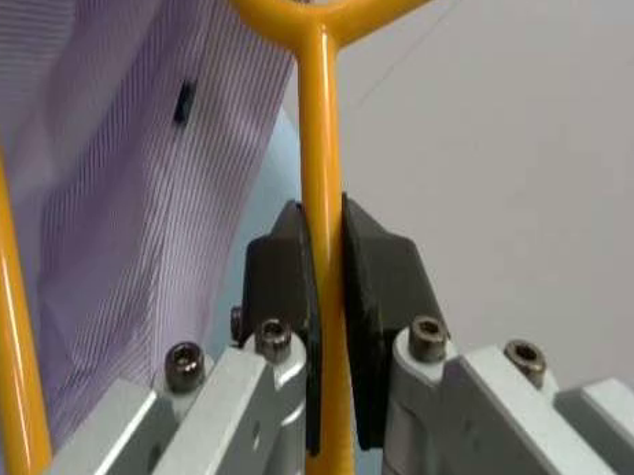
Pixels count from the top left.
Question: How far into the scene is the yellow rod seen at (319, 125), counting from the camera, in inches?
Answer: 5.0 inches

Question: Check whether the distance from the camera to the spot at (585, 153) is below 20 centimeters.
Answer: no

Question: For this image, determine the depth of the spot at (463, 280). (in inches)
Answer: 23.9 inches

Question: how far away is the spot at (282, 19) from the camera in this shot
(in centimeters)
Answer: 13.3 centimeters

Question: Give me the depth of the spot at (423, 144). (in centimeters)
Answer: 61.8 centimeters

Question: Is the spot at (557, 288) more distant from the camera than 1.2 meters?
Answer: no

